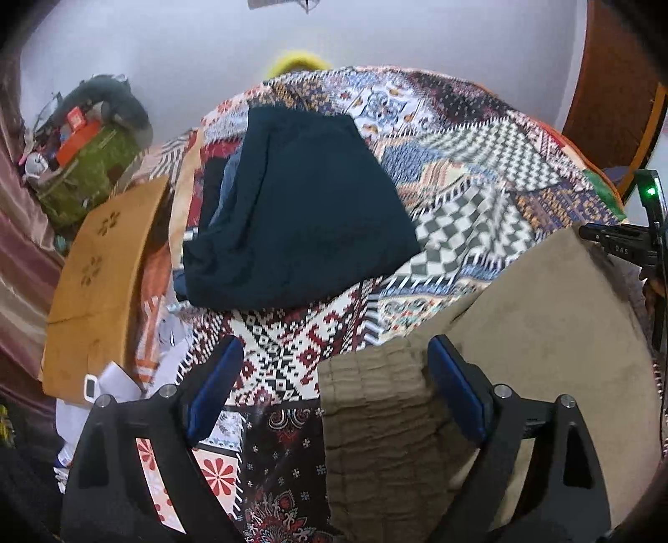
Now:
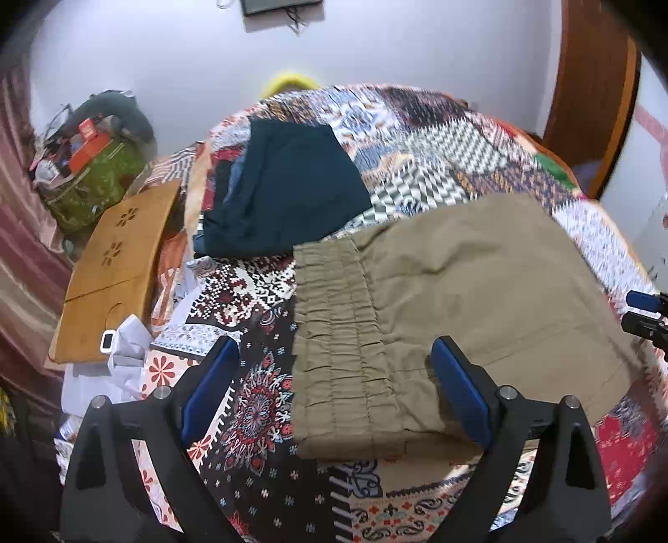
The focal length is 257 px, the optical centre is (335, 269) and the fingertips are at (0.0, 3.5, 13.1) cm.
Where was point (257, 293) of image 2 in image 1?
[261, 362]
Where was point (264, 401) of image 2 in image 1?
[281, 533]
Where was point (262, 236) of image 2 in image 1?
[263, 281]
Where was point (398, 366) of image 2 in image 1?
out of view
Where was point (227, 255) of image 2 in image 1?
[216, 306]
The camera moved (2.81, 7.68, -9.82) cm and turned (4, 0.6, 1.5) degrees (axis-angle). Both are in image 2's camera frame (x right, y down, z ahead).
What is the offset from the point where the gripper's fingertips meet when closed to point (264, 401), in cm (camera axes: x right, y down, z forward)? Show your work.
Same point in image 1: (281, 533)
Lens distortion: too large to triangulate
Depth by eye ≈ 17.5 cm
Right of the camera ≈ -5.5 cm
Down from the camera ≈ 10.2 cm
Offset = (right, down, depth) - fingertips = (-5.5, 10.2, 17.5) - (0.0, 3.5, 13.1) = (-5.5, 6.7, 4.4) cm
Would closing now pinch that exact spot? no
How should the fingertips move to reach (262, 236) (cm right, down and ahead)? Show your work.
Same point in image 1: (263, 281)
Lens distortion: small
Without the rotation = (263, 281) rotated by (-4, -0.6, -1.5) degrees = (260, 301)
Parallax in y = 301 - 236 = 65 px
Pixels from centre = 301 - 269 = 32 px
Depth = (focal length * move down - pixels from centre * move ahead) / parallax = (257 * 7.68 - 32 * (-9.82)) / 65 = (1973.76 - (-314.24)) / 65 = 2288 / 65 = 35.2 cm
Right of the camera ≈ -10.2 cm
Down from the camera ≈ -4.7 cm
Offset = (right, down, depth) - fingertips = (-10.2, -4.7, 35.2) - (0.0, 3.5, 13.1) = (-10.2, -8.2, 22.1) cm
Would closing now pinch that exact spot? no
